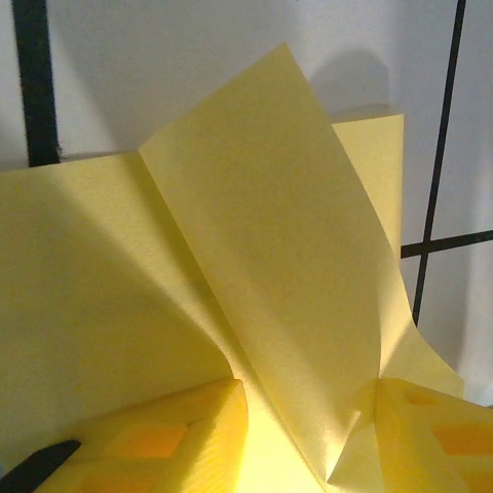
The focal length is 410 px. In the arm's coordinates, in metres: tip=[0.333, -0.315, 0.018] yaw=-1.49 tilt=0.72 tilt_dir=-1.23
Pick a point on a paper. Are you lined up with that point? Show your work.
Paper: at (218, 252)
Going straight down, the gripper lands at: (306, 396)
Gap right in the image ≈ -0.019 m
Gap up in the image ≈ 0.039 m
Image right, in the arm's axes = (cos(yaw), sin(yaw)) = (cos(-1.49), sin(-1.49)) = (0.081, -0.997)
Image up, in the arm's axes = (-sin(yaw), cos(yaw)) = (0.997, 0.081)
Move = gap right * image right + gap up * image up = -0.019 * (0.081, -0.997) + 0.039 * (0.997, 0.081) = (0.037, 0.022) m
Target = tip + move = (0.333, -0.315) + (0.037, 0.022) = (0.370, -0.293) m
Distance to move = sqrt(0.037^2 + 0.022^2) = 0.043 m
Lined up (within 0.02 m)? 0.043 >= 0.02, so no
